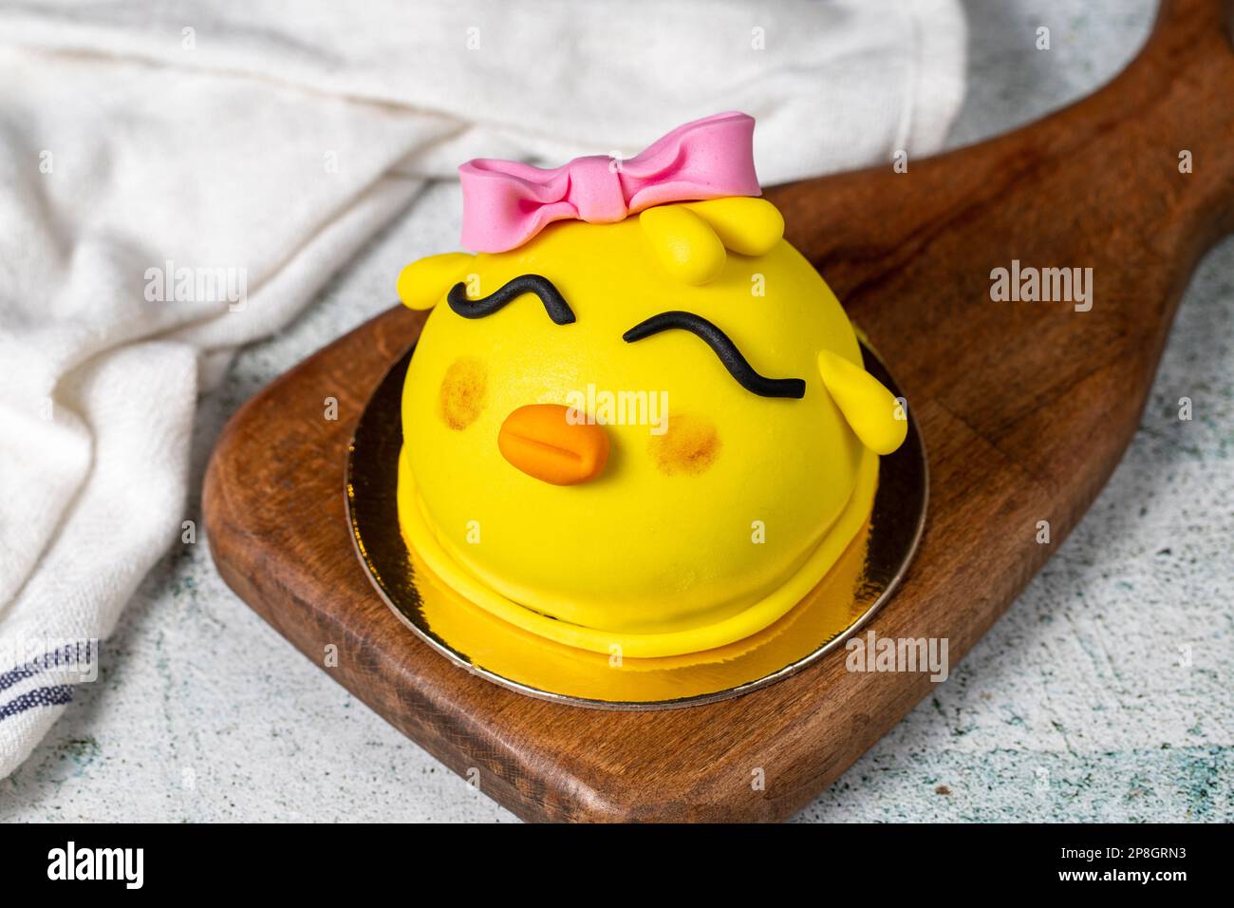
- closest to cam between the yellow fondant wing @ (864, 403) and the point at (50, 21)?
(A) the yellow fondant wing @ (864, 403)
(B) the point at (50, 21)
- A
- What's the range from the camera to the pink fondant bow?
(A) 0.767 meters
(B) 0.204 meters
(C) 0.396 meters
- C
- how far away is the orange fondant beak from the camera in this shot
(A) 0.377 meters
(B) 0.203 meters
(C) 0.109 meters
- A
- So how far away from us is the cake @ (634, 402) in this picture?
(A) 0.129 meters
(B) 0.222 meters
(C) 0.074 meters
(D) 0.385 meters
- D
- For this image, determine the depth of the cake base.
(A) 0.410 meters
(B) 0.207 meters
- A
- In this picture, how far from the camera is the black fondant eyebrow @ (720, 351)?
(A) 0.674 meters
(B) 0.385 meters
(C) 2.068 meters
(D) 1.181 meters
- B
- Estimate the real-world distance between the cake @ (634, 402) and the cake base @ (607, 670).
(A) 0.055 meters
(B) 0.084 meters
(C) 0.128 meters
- A
